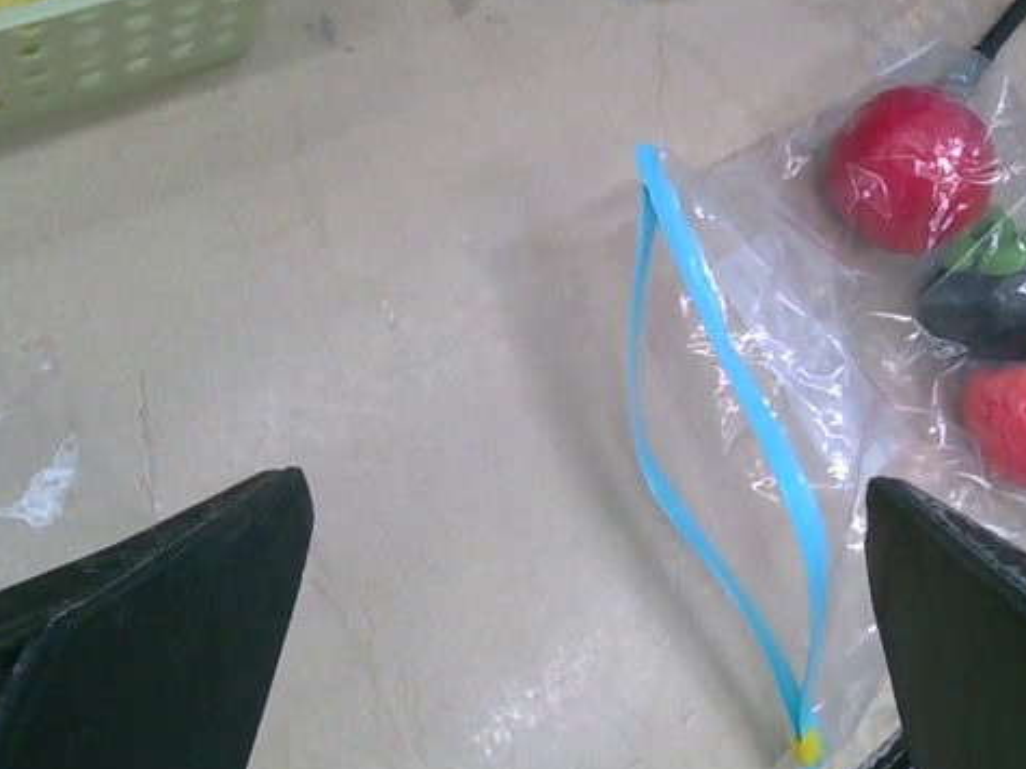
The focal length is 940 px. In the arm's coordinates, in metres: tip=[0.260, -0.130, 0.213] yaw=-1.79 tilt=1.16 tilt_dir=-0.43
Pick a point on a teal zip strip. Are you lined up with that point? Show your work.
Teal zip strip: pixel (659, 204)
Going straight down, the gripper lands at: (356, 548)
Error right in the image ~ 0.079 m
Error up in the image ~ 0.114 m
Image right, in the arm's axes = (cos(yaw), sin(yaw)) = (cos(-1.79), sin(-1.79)) = (-0.217, -0.976)
Image up, in the arm's axes = (-sin(yaw), cos(yaw)) = (0.976, -0.217)
Move = error right * image right + error up * image up = 0.079 * (-0.217, -0.976) + 0.114 * (0.976, -0.217) = (0.094, -0.102) m
Target = tip + move = (0.260, -0.130) + (0.094, -0.102) = (0.354, -0.232) m
Length of the move = sqrt(0.094**2 + (-0.102)**2) = 0.139 m
Lined up (within 0.02 m)? 0.139 >= 0.02, so no
